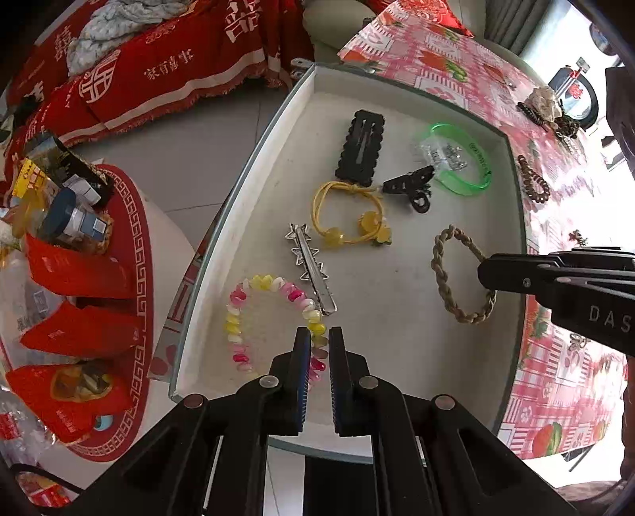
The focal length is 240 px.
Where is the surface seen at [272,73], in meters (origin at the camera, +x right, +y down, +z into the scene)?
(-0.178, -0.733, 0.675)

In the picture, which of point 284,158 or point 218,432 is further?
point 284,158

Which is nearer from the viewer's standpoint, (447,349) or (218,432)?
(218,432)

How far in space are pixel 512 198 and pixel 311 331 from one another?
0.202 m

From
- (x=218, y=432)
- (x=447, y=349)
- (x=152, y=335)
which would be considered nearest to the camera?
(x=218, y=432)

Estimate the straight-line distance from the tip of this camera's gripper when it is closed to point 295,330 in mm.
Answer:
22

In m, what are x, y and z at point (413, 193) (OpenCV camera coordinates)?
(0.068, -0.057, 0.165)

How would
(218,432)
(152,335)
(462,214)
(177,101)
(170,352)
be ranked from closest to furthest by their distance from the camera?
(218,432) < (170,352) < (462,214) < (152,335) < (177,101)

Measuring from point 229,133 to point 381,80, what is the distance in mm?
844

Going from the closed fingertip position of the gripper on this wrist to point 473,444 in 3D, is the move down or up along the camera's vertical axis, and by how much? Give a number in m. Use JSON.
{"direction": "down", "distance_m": 0.017}

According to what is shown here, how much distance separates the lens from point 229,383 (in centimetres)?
13.5

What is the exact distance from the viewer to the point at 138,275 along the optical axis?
349 millimetres

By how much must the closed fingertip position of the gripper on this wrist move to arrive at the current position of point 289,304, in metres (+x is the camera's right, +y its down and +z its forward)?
(-0.019, -0.014, 0.018)

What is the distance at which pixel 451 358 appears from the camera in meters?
0.148

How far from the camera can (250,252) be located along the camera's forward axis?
15.7 cm

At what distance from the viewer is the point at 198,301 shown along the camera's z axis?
0.123 metres

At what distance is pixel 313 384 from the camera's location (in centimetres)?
13.9

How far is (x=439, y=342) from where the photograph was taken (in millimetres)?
150

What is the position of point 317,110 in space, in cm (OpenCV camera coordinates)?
(-0.2, -14.9, 19.2)

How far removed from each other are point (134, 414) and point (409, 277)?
482 mm

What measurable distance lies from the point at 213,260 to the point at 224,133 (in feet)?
3.035

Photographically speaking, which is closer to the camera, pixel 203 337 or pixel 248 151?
pixel 203 337

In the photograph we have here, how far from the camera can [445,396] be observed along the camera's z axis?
6.6 cm

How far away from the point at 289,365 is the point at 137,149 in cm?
123.4

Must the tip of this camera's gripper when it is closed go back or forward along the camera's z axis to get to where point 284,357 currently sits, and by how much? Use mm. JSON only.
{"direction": "back", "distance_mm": 32}

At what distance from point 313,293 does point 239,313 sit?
0.048 meters

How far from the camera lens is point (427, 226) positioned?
0.168 metres
